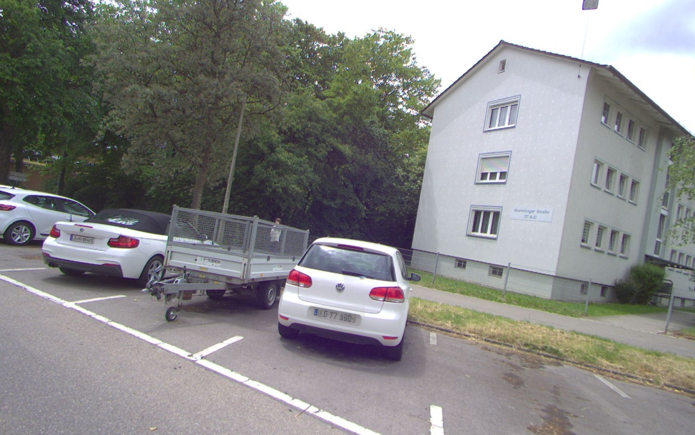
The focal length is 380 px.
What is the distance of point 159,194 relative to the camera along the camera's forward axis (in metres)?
21.4

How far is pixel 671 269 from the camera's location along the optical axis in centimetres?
2190

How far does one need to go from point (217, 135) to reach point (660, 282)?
20.5 meters

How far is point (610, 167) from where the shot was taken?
676 inches

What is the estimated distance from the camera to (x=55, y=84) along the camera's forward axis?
18.9 metres

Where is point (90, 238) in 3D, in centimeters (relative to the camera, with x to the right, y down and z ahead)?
(-444, 36, 676)

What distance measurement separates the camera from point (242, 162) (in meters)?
18.5

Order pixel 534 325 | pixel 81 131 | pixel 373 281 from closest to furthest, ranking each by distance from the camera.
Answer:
pixel 373 281 < pixel 534 325 < pixel 81 131

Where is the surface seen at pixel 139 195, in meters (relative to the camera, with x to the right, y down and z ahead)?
(-13.34, -1.36, 25.05)

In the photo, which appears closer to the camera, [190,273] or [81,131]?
[190,273]

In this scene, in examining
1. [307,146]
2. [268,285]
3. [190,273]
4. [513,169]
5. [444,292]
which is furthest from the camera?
[307,146]

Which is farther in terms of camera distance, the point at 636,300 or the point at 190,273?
the point at 636,300

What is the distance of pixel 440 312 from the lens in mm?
8568

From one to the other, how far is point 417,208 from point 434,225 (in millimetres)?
3850

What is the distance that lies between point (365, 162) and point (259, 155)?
5762 mm

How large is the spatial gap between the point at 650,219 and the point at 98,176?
36478mm

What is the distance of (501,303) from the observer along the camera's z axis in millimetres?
12210

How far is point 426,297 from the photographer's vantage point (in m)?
11.3

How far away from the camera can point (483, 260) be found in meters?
18.5

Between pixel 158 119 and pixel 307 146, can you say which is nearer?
pixel 158 119

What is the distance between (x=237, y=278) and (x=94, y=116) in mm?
18993

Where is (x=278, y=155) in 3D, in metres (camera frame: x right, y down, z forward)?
(-3.12, -2.70, 17.69)

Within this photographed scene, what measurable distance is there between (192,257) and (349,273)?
9.08 feet
